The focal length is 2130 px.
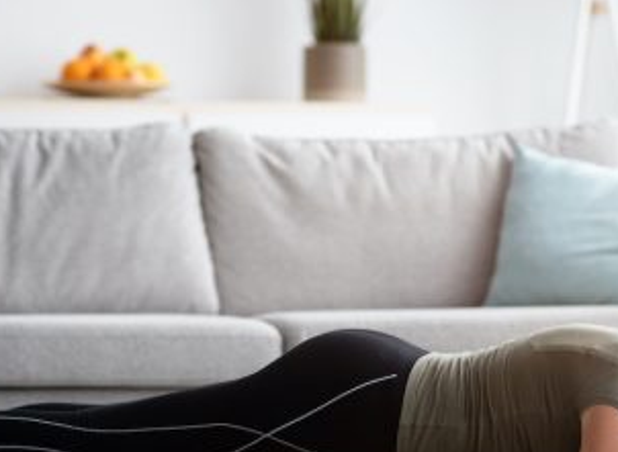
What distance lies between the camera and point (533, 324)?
4.67 meters

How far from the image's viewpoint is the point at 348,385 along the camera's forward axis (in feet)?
10.8

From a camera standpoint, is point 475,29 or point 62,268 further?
point 475,29

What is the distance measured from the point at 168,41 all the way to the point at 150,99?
0.34 metres

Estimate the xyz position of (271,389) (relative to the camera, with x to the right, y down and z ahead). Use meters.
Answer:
(-0.06, 0.25, 3.30)

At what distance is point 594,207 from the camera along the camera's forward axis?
16.7 feet

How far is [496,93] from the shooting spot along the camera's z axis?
7031mm

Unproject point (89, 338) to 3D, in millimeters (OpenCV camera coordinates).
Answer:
(-453, 232, 4383)

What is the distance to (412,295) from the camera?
5163mm

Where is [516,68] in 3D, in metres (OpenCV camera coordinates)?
(0.69, -0.52, 7.05)

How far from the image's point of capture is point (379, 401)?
3.29 m

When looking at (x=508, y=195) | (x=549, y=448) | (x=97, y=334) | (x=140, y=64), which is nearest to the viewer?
(x=549, y=448)

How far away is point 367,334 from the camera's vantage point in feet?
11.1

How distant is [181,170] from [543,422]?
2.14m

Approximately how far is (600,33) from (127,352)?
3.12 m

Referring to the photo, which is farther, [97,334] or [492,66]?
[492,66]

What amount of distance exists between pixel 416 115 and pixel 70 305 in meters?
1.86

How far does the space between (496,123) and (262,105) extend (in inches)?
40.4

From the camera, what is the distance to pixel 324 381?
3.29m

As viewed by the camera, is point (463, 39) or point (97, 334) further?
point (463, 39)

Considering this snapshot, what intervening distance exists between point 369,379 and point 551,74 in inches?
155

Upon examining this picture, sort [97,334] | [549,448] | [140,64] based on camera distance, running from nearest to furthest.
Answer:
1. [549,448]
2. [97,334]
3. [140,64]

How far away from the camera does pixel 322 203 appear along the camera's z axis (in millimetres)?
5220
